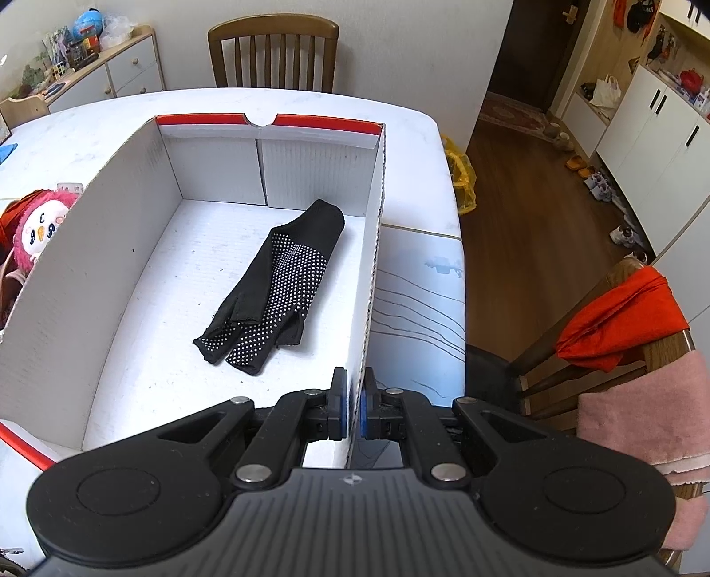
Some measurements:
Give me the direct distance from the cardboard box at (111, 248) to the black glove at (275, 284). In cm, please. 14.2 cm
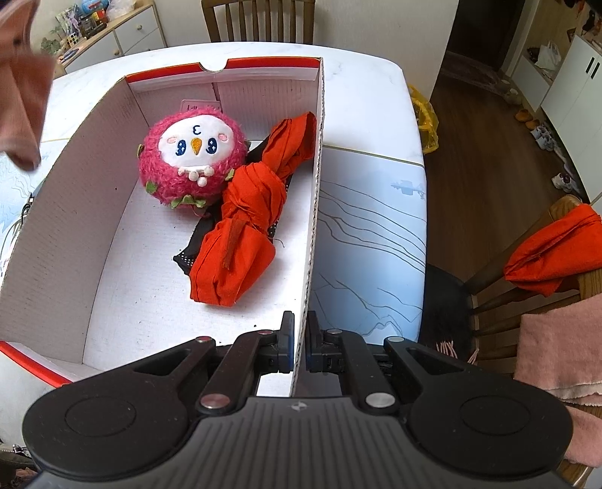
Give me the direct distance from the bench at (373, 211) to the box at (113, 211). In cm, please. 25.8 cm
